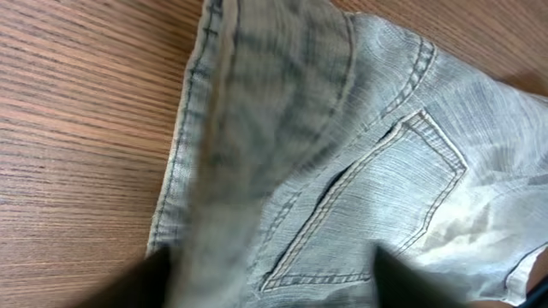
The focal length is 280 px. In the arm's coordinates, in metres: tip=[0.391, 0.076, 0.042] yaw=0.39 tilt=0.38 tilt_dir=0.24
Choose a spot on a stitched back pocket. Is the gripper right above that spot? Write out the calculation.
Stitched back pocket: pixel (409, 162)
Where the gripper would land: (235, 177)
Gap right in the picture ≈ 0.116 m
Gap up in the picture ≈ -0.016 m (measured parallel to the ground, though from here the point appears above the landing spot)
Picture right, in the arm's axes = (cos(yaw), sin(yaw)) = (cos(0.39), sin(0.39)) = (0.925, 0.380)
Picture up, in the arm's axes = (-sin(yaw), cos(yaw)) = (-0.380, 0.925)
Move = gap right × picture right + gap up × picture up = 0.116 × (0.925, 0.380) + (-0.016) × (-0.380, 0.925) = (0.113, 0.029) m
Goal = tip + move = (0.391, 0.076) + (0.113, 0.029) = (0.504, 0.105) m
Length of the move = √(0.113² + 0.029²) = 0.117 m
Lined up (within 0.02 m)? 0.117 ≥ 0.02, so no
